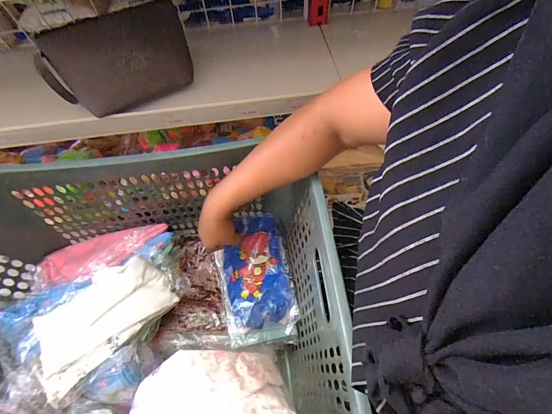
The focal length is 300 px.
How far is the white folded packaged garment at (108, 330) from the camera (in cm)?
44.9
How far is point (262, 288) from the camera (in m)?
0.50
